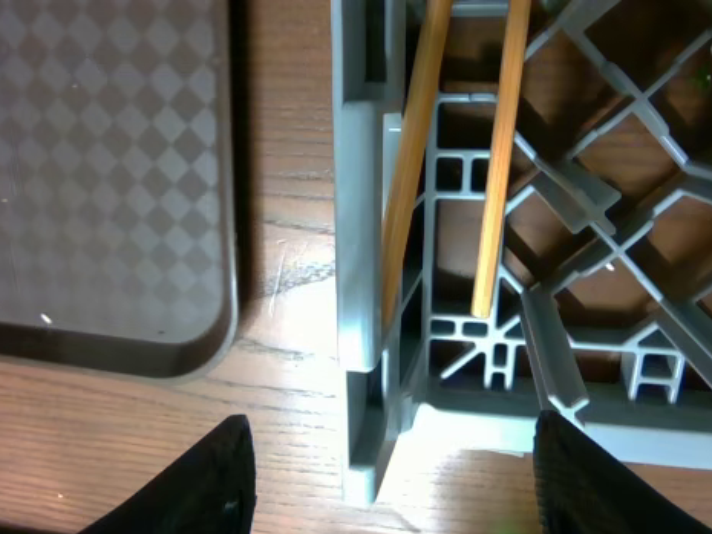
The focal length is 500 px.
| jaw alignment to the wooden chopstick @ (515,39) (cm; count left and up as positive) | (-4.0, +7.4) |
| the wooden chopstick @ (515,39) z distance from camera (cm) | 16.8 |
